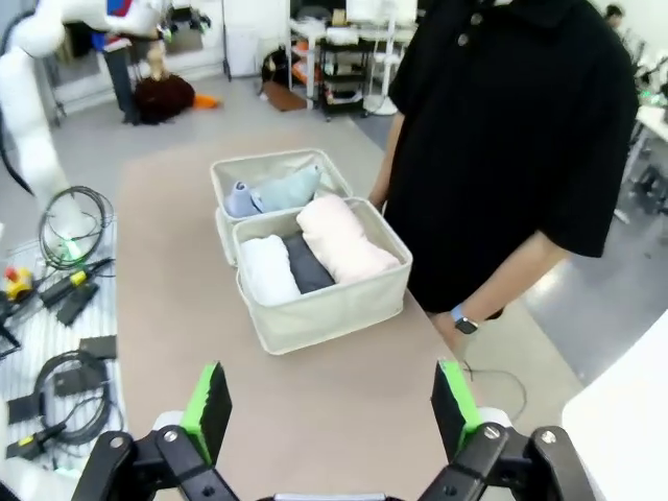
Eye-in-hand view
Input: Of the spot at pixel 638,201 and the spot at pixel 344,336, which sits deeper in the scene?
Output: spot at pixel 638,201
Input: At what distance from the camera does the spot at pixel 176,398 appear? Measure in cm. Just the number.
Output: 58.6
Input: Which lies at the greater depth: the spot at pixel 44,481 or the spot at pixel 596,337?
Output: spot at pixel 596,337
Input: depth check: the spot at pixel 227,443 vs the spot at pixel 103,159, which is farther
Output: spot at pixel 103,159
